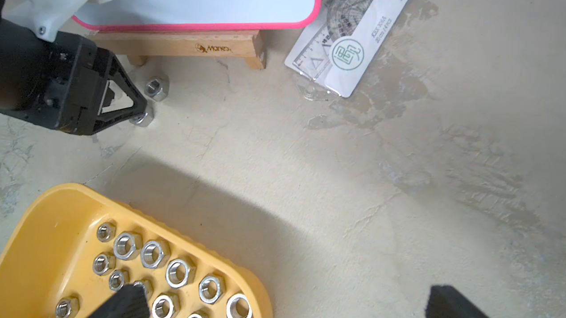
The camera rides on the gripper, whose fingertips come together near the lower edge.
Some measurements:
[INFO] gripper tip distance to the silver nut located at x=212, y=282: 0.214 meters.
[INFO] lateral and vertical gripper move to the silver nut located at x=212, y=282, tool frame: 0.070 meters left; 0.154 meters down.
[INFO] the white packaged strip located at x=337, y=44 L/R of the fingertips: Right.
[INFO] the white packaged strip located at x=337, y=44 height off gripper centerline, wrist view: 0.026 meters up.
